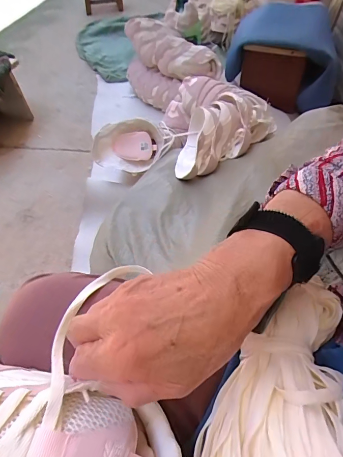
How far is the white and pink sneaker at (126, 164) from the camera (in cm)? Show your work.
Edge pixels: (93, 142), (173, 142)
Physical size across the view ≈ 23.4 cm
Size in the image = 173 − 93 = 80 px
Focal length ≈ 320 px
Depth = focal length × physical size / size in the image = 320 × 23.4 / 80 = 93.6 cm
